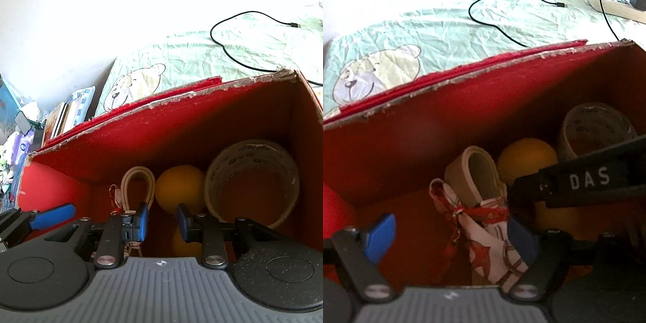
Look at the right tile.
Q: Tell me which of the cartoon bear at x=378, y=73 and the surface at x=475, y=93 is more distant from the lens.
A: the cartoon bear at x=378, y=73
Q: what depth is the surface at x=390, y=103 at
A: 14.4 centimetres
Q: what is distance between the surface at x=390, y=103 and the cartoon bear at x=378, y=73
A: 25.5 centimetres
Q: How far from the camera would you say the surface at x=346, y=21 is?
A: 41.4 centimetres
Q: Does the surface at x=461, y=16 or the surface at x=593, y=304 sit farther from the camera?
A: the surface at x=461, y=16
Q: Is the surface at x=563, y=246 less than 3.8 centimetres away from where the picture was taken? (yes/no)
A: no
Q: What's the camera's distance to the surface at x=522, y=92?
A: 18.4 centimetres
